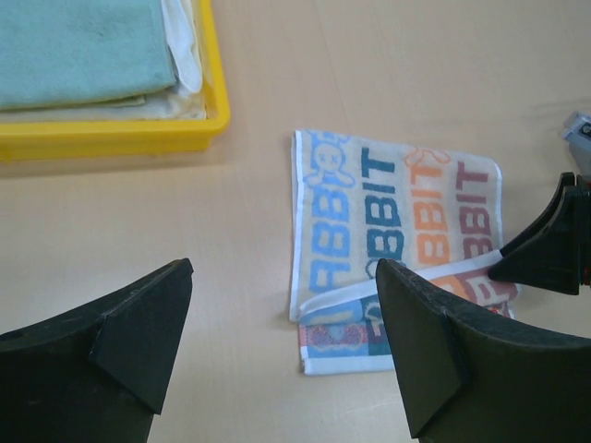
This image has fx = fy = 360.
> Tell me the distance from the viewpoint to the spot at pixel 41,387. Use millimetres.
around 66 millimetres
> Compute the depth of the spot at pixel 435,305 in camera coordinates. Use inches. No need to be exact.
around 4 inches
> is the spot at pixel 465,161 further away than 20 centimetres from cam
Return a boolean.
true
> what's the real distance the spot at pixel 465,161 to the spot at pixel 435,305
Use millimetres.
around 408 millimetres
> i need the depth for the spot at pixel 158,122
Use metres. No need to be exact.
around 0.30 metres
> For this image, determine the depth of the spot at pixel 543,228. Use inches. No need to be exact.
around 13 inches
